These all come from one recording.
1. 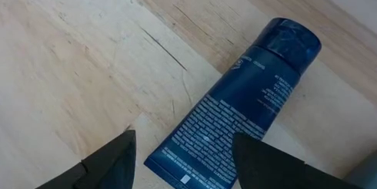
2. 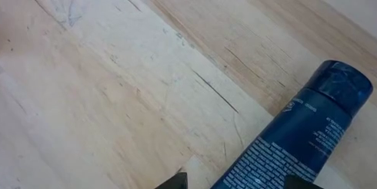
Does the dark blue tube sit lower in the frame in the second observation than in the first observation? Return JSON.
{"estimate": "yes"}

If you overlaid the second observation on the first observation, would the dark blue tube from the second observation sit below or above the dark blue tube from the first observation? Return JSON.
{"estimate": "below"}

